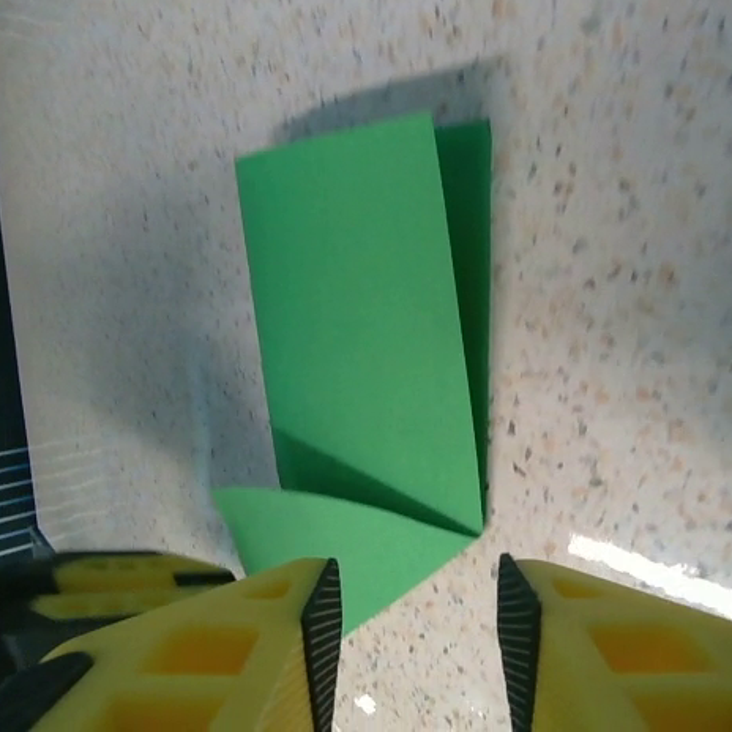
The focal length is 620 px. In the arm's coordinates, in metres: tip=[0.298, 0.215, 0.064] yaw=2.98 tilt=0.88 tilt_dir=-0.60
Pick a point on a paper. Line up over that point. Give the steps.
Paper: at (363, 338)
Going straight down, the gripper lands at: (615, 498)
Error right in the image ≈ -0.074 m
Error up in the image ≈ 0.030 m
Image right, in the arm's axes = (cos(yaw), sin(yaw)) = (cos(2.98), sin(2.98)) = (-0.987, 0.161)
Image up, in the arm's axes = (-sin(yaw), cos(yaw)) = (-0.161, -0.987)
Move = error right · image right + error up · image up = -0.074 · (-0.987, 0.161) + 0.030 · (-0.161, -0.987) = (0.068, -0.042) m
New position = tip + move = (0.298, 0.215) + (0.068, -0.042) = (0.366, 0.173) m
Length of the move = √(0.068² + (-0.042)²) = 0.080 m
Lined up before the move (within 0.02 m)? 0.080 ≥ 0.02, so no
